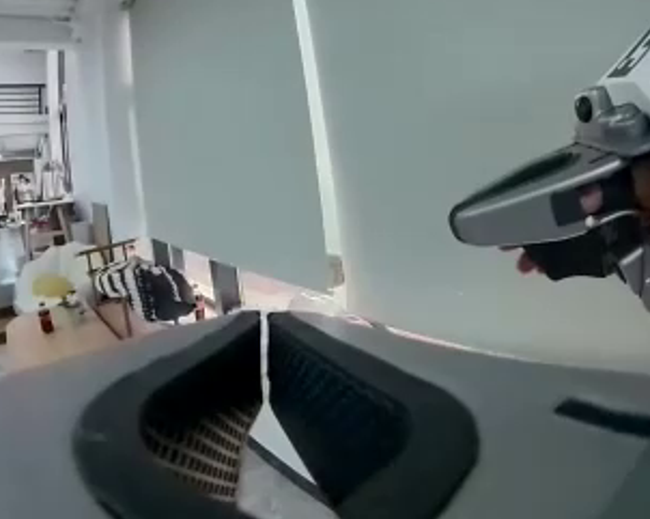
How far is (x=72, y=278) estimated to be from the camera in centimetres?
236.7

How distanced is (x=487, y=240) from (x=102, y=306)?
83.24 inches

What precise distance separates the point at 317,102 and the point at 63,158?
4.203m

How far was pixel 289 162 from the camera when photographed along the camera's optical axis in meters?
1.062

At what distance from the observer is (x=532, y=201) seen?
180 millimetres

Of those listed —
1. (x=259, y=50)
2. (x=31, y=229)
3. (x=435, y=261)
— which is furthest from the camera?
(x=31, y=229)

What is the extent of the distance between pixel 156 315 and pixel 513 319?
1.312 metres

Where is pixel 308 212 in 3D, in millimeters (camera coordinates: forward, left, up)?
(1068, 51, 152)

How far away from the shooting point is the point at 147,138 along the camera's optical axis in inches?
71.90

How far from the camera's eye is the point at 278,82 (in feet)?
3.232

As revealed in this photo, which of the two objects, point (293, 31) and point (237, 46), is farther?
point (237, 46)

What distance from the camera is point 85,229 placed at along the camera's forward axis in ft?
9.054

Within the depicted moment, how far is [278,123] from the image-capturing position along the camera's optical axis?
1.042 meters

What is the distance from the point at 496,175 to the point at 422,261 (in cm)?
29.3

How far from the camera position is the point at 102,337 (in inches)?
55.46

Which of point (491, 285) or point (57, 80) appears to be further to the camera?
point (57, 80)

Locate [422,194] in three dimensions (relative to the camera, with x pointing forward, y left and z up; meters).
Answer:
(0.827, -0.253, 0.155)

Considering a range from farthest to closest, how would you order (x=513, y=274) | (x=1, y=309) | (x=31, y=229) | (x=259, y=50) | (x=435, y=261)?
1. (x=31, y=229)
2. (x=1, y=309)
3. (x=259, y=50)
4. (x=435, y=261)
5. (x=513, y=274)

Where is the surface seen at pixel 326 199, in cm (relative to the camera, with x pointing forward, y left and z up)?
(102.1, -0.6, 18.6)

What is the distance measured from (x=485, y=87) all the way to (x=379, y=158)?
1.078 feet

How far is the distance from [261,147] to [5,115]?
4.701 metres

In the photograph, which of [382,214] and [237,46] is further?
[237,46]

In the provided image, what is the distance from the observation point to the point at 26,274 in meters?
2.187
